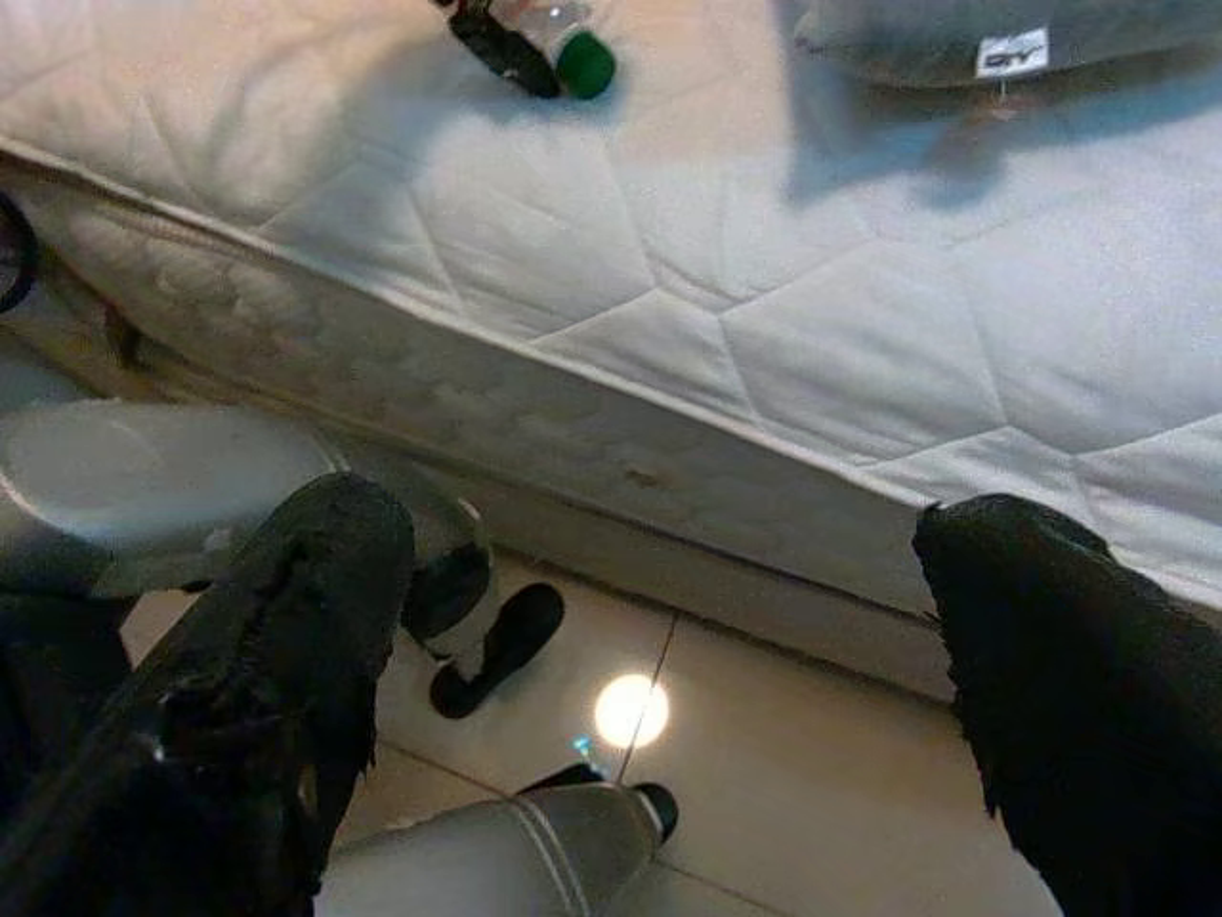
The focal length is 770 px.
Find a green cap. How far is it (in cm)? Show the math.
Location: (583, 65)
Edge pixels: (564, 87), (605, 46)
Size in the image = √((605 - 564)² + (87 - 46)²) = 58 px
Actual size ≈ 2.8 cm
Distance from the camera = focal length · actual size / size in the image = 770 · 2.8 / 58 = 37.2 cm
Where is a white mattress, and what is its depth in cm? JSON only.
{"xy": [739, 304], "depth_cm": 38.2}
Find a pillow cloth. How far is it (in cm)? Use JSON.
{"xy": [898, 42], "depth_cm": 33.2}
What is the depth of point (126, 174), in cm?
48.4
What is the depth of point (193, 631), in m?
0.065
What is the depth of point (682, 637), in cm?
82.5
